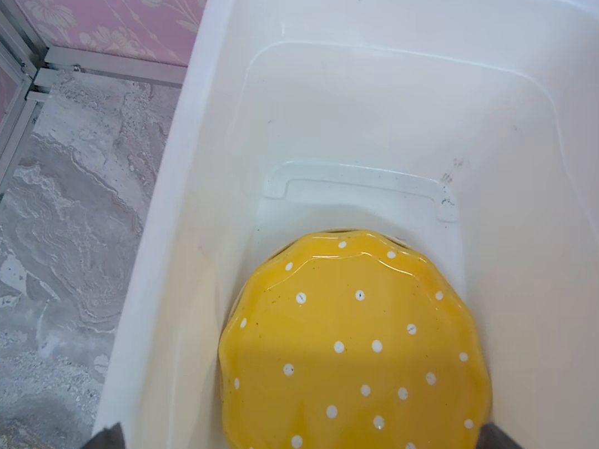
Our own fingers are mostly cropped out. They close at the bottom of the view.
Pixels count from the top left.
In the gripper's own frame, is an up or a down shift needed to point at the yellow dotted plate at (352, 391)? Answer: down
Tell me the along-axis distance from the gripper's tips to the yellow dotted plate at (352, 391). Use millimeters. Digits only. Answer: 102
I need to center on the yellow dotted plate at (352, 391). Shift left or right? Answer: right
